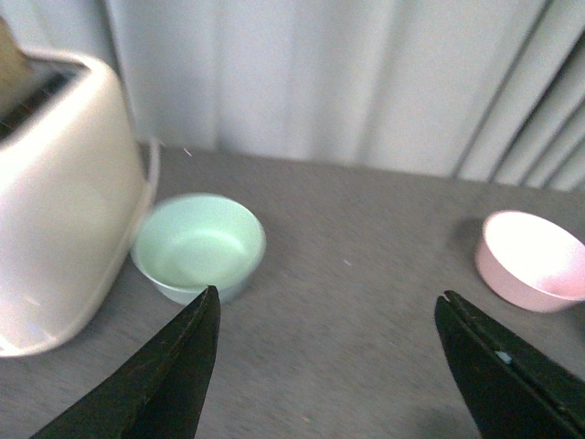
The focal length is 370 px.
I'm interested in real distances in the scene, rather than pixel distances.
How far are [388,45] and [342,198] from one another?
195 mm

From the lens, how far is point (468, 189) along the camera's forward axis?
1.834 ft

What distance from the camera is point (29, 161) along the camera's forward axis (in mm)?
220

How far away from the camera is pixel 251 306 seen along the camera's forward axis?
35.7 cm

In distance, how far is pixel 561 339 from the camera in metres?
0.375

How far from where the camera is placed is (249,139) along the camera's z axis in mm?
522

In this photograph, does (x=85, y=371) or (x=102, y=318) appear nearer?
(x=85, y=371)

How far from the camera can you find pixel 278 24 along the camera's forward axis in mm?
394

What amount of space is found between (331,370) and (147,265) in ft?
0.625

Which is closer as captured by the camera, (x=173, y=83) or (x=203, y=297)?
(x=203, y=297)

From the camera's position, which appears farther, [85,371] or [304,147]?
[304,147]

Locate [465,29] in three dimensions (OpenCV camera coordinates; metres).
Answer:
(0.188, -0.211, 0.391)

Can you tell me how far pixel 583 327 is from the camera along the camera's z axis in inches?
15.35

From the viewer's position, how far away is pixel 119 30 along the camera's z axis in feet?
1.281

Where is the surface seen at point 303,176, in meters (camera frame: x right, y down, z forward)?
(0.017, -0.070, 0.528)

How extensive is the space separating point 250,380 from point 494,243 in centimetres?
33.5

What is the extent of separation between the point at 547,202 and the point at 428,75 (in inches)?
11.81
